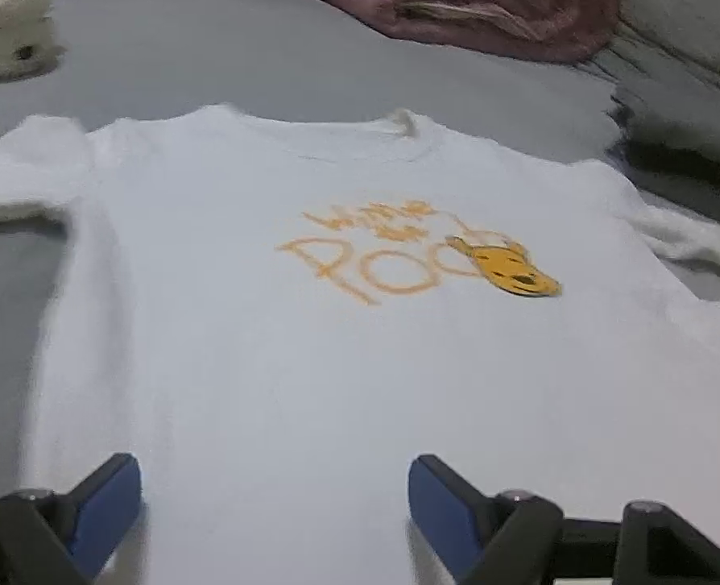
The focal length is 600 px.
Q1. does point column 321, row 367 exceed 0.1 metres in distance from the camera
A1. yes

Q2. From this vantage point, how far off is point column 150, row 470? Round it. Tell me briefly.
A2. Somewhere near 0.16 metres.

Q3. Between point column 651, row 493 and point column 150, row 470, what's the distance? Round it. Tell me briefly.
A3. Roughly 0.17 metres in a straight line.

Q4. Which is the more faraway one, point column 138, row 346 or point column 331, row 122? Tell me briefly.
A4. Point column 331, row 122 is deeper.

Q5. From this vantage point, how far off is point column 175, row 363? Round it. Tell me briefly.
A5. Depth: 0.20 metres.

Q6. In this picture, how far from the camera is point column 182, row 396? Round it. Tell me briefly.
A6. I'd say 0.19 metres.

